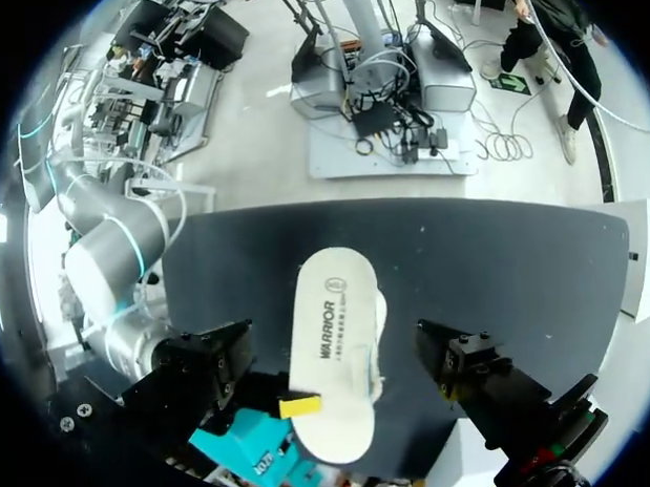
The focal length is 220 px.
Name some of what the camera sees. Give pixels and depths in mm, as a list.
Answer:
- insole [330,304]: 173 mm

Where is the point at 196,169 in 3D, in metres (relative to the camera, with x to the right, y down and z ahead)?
(-1.038, -0.599, 1.509)

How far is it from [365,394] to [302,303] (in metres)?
0.100

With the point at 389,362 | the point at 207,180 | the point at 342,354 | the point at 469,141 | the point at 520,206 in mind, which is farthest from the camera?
the point at 207,180

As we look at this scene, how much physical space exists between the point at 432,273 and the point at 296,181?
1.021 metres

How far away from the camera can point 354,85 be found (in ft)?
2.423

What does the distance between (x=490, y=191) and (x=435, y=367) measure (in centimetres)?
106.9

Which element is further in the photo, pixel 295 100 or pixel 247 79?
pixel 247 79

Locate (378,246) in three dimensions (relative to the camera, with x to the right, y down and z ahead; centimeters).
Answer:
(7.5, 0.4, 30.5)

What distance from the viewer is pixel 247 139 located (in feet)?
4.282

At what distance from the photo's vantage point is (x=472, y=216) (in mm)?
253

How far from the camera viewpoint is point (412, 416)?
0.968 feet

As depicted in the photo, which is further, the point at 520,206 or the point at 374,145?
the point at 374,145

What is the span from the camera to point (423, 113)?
798 mm

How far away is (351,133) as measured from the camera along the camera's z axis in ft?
3.142

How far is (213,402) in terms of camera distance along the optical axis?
5.7 centimetres

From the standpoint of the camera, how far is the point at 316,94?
78.1cm

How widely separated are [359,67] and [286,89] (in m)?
0.763
